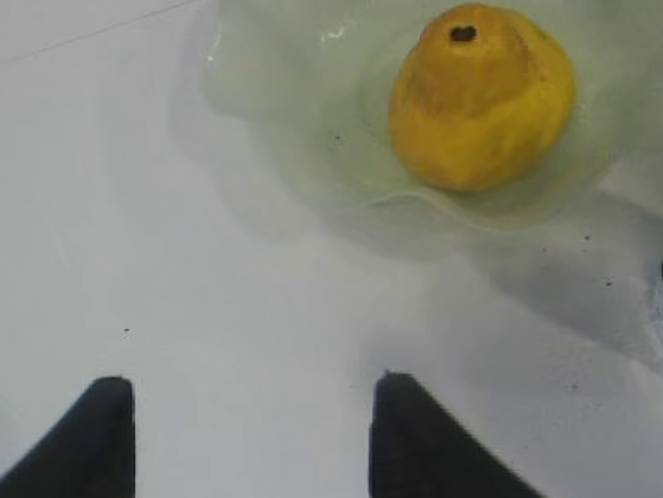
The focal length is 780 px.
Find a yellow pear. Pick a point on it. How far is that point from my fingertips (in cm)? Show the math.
Where the fingertips would meet: pixel (251, 431), depth ≈ 12.0 cm
Yellow pear: pixel (484, 97), depth ≈ 28.8 cm
Forward = object depth - fingertip depth = 28.8 - 12.0 = 16.8 cm
Right of the fingertips ≈ 8.9 cm
Down from the fingertips ≈ -7.9 cm
Distance = √(forward² + right² + down²) = √(16.8² + 8.9² + (-7.9)²) = 20.6 cm
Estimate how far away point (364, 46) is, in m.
0.395
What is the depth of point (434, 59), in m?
0.281
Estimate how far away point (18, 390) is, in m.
0.340
